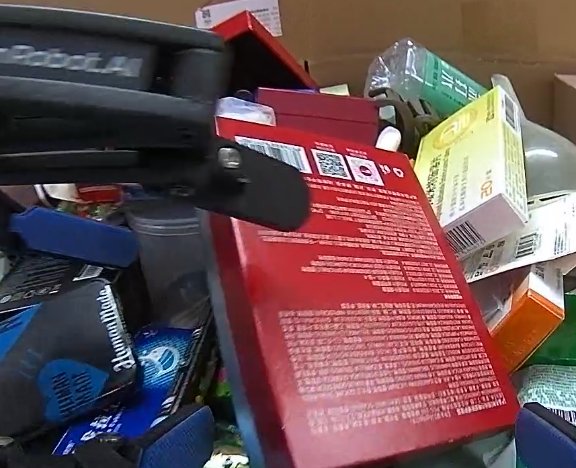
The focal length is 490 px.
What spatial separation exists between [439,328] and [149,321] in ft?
0.602

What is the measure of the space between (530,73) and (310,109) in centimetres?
22.7

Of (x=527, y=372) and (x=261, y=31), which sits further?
(x=261, y=31)

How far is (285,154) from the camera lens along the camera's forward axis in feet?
0.640

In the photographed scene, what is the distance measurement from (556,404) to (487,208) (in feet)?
0.289

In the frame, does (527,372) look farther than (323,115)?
No

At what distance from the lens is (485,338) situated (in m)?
0.182

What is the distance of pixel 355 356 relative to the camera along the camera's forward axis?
0.150m

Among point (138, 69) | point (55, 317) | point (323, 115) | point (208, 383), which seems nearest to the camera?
point (138, 69)

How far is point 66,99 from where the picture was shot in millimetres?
72

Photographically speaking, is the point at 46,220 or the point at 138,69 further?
the point at 46,220

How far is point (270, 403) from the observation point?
132 mm

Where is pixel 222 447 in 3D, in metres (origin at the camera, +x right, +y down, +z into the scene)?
(-0.027, 0.080, 0.178)

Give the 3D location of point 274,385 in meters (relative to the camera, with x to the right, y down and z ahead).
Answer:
(-0.004, 0.041, 0.134)

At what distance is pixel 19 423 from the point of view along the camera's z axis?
19.4 cm

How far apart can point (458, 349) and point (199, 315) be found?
0.472 ft

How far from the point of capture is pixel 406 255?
19.0 centimetres

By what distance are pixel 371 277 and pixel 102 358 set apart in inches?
5.03

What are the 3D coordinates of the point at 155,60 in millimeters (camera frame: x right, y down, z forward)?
(-23, -30, 81)

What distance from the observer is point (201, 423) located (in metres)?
0.127

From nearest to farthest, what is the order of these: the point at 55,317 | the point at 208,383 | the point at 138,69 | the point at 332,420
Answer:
the point at 138,69
the point at 332,420
the point at 208,383
the point at 55,317

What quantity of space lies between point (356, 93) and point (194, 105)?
1.270 ft

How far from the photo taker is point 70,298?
9.38 inches
